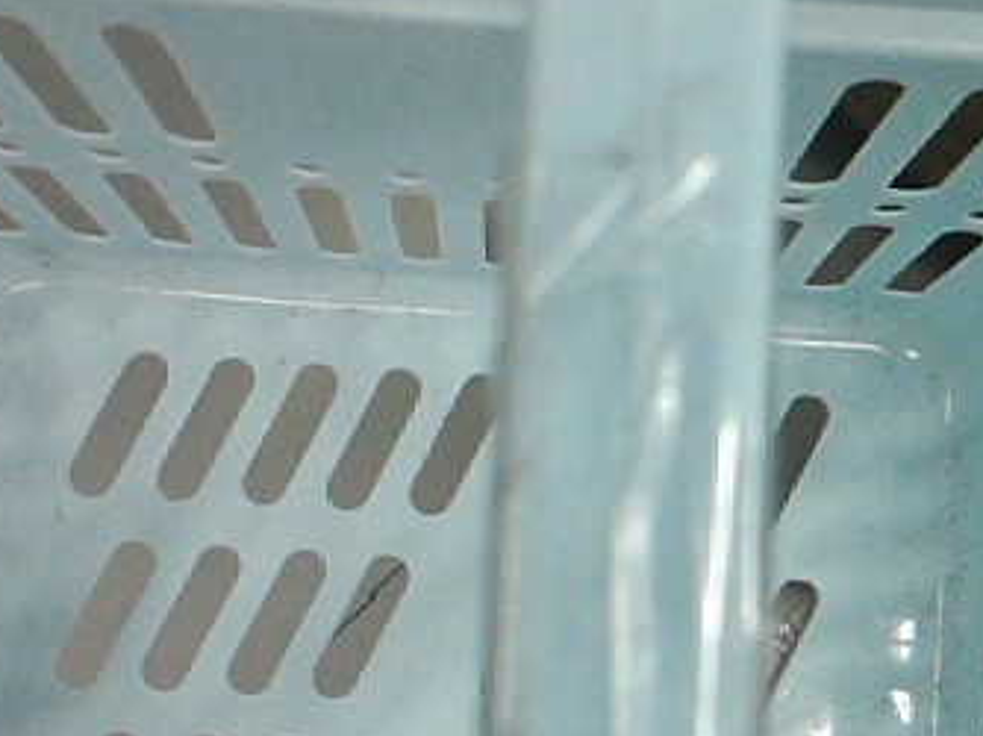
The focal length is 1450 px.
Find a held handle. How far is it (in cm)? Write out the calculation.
Position in the image: (634, 610)
Endpoints: (493, 572), (766, 580)
Size in the image = sqrt((766 - 493)^2 + (580 - 572)^2) = 273 px
Actual size: about 1.5 cm
Depth = focal length * actual size / size in the image = 1450 * 1.5 / 273 = 8.0 cm
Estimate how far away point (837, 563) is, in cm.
31.5
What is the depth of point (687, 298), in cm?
7.7
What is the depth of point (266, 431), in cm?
31.0
